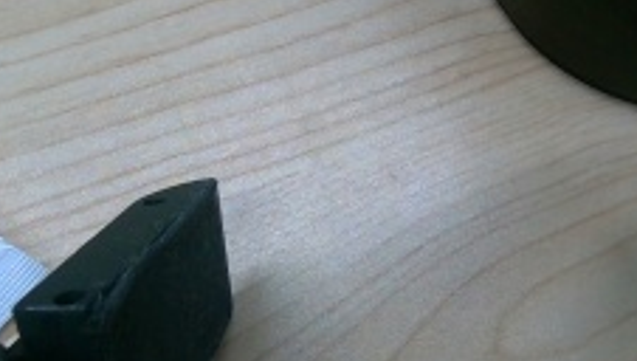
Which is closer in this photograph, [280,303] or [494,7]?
[280,303]

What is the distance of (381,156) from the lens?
114 mm

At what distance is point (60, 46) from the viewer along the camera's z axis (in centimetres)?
13.6

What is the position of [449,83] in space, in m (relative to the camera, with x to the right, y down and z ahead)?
(0.026, -0.019, 0.120)

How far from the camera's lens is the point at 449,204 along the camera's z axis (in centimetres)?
10.7

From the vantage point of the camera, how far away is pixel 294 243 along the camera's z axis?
10.7cm

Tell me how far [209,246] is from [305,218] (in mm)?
23

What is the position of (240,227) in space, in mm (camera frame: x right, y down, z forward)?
(-13, 8, 110)

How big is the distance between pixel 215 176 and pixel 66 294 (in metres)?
0.051

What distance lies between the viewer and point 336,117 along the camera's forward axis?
0.119m

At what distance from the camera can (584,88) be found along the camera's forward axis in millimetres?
116

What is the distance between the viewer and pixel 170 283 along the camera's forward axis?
0.078 m

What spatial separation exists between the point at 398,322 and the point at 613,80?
62mm

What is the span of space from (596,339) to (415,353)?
29mm

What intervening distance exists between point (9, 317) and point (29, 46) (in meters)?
0.060

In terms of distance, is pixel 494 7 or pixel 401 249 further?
pixel 494 7

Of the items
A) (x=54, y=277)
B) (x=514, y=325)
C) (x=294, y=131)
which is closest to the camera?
(x=54, y=277)

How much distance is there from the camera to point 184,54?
13.1 cm

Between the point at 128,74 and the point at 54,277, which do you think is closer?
the point at 54,277

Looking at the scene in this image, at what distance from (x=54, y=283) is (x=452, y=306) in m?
0.058

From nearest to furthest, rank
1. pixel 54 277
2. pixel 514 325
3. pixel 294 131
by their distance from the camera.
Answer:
pixel 54 277, pixel 514 325, pixel 294 131

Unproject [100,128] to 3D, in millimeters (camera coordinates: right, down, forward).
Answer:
(-41, -10, 125)

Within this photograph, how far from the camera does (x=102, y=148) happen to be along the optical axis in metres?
0.122
